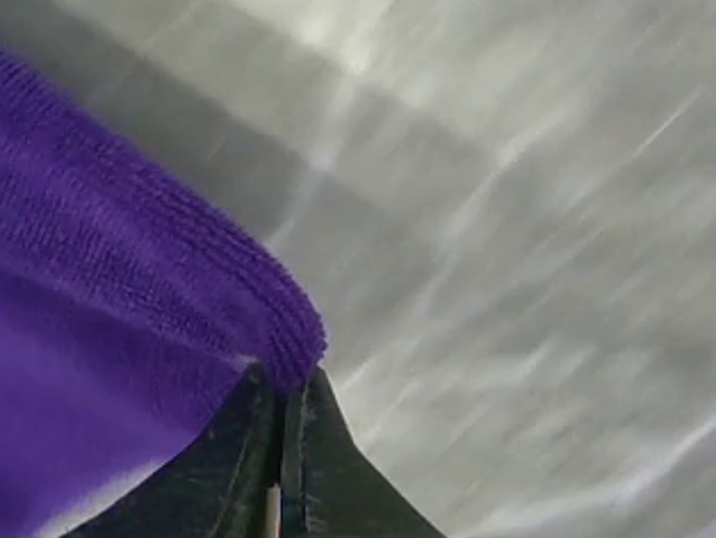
Query: What distance separates pixel x=320, y=37 from the camera?
Result: 158 millimeters
Query: As seen in the photo, which lies farther from the camera: pixel x=308, y=37 or pixel x=272, y=297?
Result: Pixel x=308, y=37
Query: From the camera, how far is pixel x=443, y=5?
Result: 157 millimeters
Query: Camera distance of pixel x=452, y=119?
Result: 170 millimeters
Query: Distance from camera: which is greater, pixel x=477, y=445 or pixel x=666, y=178?
Result: Pixel x=477, y=445
Query: Now find how far pixel x=666, y=178 is from pixel x=477, y=445.
Result: 81 millimeters
